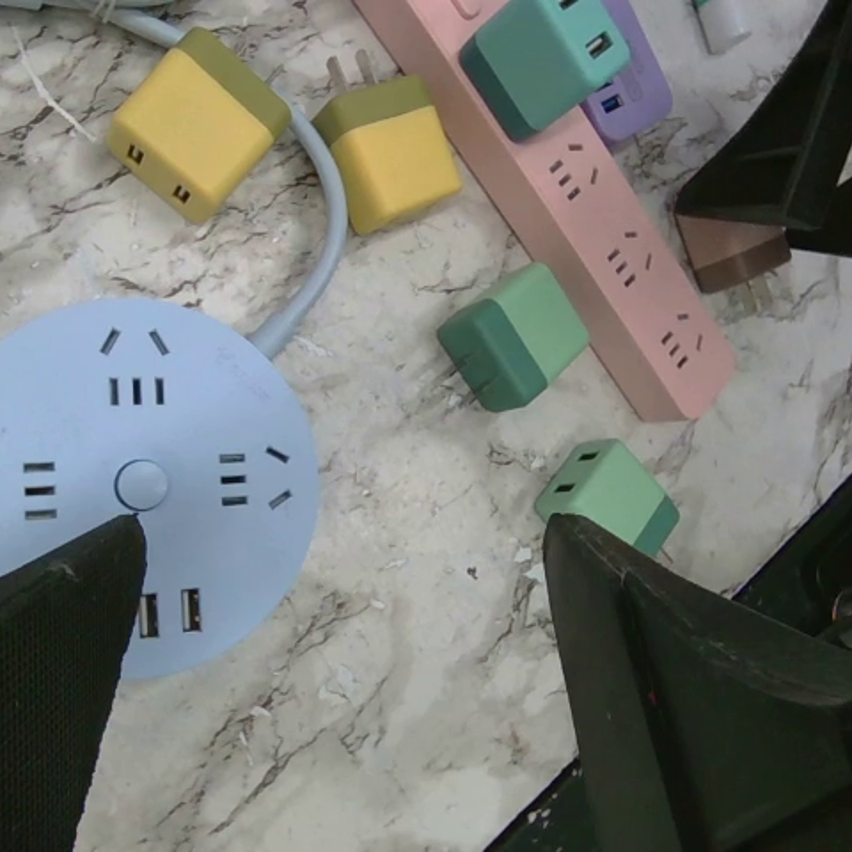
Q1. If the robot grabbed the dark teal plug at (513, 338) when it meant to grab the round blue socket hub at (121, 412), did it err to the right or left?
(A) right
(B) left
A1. (A) right

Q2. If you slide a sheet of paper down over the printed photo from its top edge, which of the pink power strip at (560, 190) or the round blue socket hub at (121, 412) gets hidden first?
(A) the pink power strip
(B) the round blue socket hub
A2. (A) the pink power strip

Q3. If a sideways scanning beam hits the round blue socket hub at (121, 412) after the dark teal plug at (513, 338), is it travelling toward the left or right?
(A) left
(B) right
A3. (A) left

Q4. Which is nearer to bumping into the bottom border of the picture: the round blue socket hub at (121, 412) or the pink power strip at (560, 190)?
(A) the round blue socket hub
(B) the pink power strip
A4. (A) the round blue socket hub

